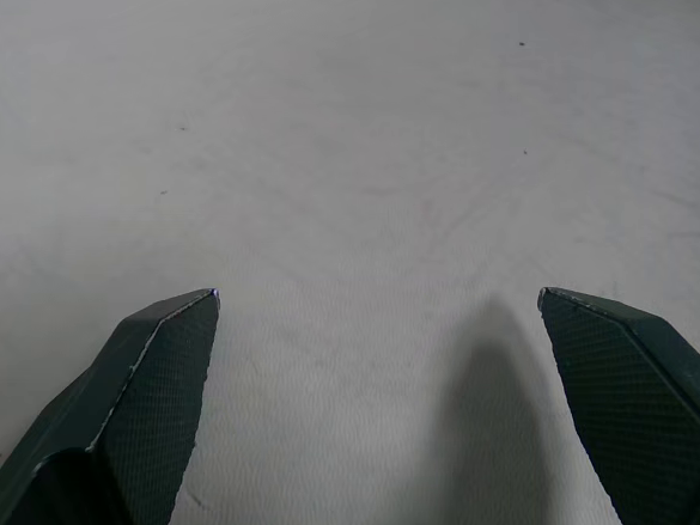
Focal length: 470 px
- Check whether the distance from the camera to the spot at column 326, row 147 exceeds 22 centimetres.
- nope
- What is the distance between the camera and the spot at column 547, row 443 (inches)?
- 3.7 inches or so.
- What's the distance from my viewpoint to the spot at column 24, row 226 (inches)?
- The spot at column 24, row 226 sits about 4.3 inches away.
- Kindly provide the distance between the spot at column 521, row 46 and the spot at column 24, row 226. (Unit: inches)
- Straight line: 7.1 inches.
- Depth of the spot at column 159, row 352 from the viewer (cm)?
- Roughly 7.2 centimetres.
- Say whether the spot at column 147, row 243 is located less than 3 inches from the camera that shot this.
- nope
